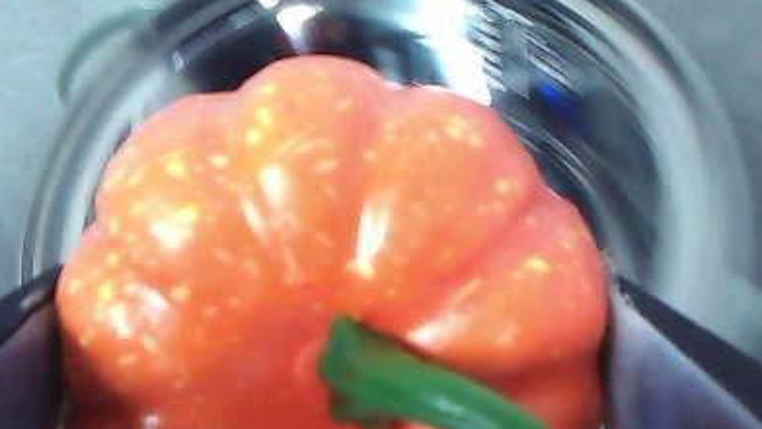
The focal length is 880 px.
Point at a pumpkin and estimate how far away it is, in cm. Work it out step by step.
Location: (336, 320)
Edges: (61, 323), (605, 323)
Size in the image = 605 - 61 = 544 px
Real size ≈ 6.3 cm
Distance from the camera = focal length × real size / size in the image = 880 × 6.3 / 544 = 10.2 cm
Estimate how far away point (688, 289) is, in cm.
25.5
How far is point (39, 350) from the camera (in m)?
0.10
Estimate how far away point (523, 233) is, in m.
0.10
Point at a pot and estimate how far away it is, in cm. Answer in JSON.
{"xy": [472, 65], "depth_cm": 36.3}
